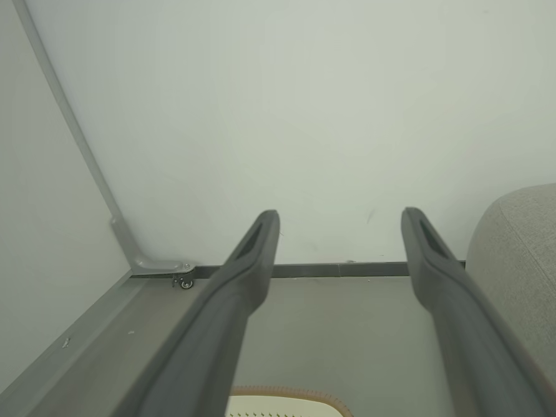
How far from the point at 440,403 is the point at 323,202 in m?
0.54

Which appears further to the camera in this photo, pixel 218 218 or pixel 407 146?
pixel 218 218

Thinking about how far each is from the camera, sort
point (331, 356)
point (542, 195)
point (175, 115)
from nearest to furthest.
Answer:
point (542, 195) < point (331, 356) < point (175, 115)

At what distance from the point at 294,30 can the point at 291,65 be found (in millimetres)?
67

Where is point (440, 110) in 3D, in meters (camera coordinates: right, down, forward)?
(0.350, -0.213, 0.640)

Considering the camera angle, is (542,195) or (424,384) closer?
(542,195)

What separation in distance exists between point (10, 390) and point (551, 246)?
3.561 feet

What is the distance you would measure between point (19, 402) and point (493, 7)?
1.30 meters

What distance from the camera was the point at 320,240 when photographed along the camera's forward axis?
906 mm

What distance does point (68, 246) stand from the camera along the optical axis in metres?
0.92

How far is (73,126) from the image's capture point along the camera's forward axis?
97.8 centimetres

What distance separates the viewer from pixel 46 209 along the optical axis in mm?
879

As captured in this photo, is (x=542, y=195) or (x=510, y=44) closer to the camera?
(x=542, y=195)

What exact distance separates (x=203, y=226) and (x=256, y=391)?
59.3 centimetres

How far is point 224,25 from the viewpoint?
71.3cm

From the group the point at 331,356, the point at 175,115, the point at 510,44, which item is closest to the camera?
the point at 510,44

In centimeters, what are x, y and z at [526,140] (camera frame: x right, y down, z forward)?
(53.7, -15.2, 60.4)

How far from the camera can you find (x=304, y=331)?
781 millimetres

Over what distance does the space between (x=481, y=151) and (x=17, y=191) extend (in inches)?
43.07

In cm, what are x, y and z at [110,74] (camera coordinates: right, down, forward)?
(-41.9, -33.7, 86.6)

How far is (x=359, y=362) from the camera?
2.170ft

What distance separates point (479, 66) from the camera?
575 millimetres

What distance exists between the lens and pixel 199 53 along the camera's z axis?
76.3 cm
